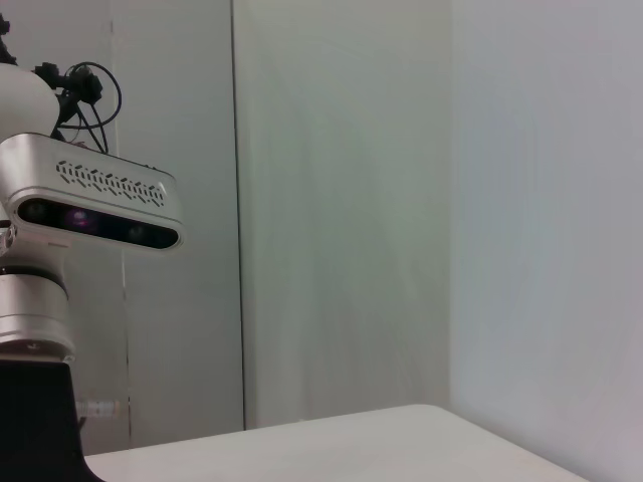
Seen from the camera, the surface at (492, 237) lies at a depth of 66.2 cm.
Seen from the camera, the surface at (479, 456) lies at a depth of 59.6 cm.
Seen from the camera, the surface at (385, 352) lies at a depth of 111.6 cm.
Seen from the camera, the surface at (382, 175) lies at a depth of 111.6 cm.
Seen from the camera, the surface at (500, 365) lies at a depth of 65.8 cm.
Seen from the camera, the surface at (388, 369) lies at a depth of 111.0 cm.
